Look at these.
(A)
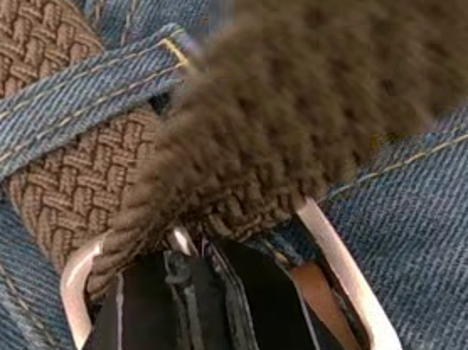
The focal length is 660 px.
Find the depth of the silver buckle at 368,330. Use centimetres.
9.2
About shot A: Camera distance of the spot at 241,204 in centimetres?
9.3
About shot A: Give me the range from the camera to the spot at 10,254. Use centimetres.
10.2
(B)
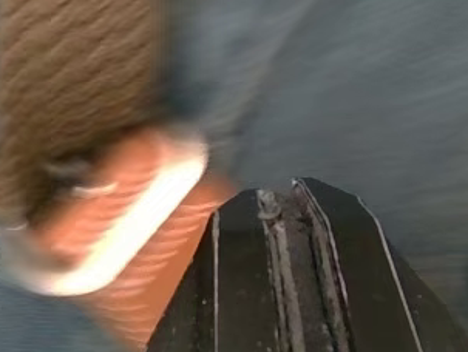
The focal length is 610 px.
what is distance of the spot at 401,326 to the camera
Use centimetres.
6.4
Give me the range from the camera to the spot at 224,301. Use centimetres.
6.6
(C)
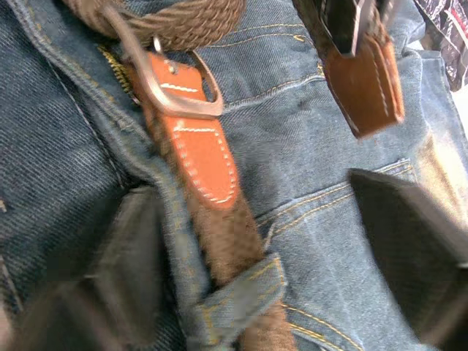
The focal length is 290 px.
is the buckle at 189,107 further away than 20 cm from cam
no
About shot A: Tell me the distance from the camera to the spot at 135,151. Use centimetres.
10.4
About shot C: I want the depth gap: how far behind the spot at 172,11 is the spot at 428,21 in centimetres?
26.5
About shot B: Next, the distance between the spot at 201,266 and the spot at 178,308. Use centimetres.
0.6
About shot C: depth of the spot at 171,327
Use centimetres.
9.0
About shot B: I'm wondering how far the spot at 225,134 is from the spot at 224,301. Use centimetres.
6.3
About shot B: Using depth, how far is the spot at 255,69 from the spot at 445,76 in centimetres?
3.9
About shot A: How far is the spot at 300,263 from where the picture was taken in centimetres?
10.2
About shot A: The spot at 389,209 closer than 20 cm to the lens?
yes
